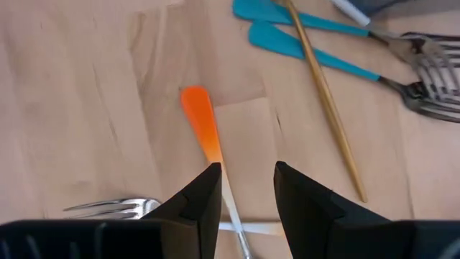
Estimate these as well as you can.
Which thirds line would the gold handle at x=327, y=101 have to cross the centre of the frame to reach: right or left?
left
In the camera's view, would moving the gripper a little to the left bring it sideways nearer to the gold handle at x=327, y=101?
no
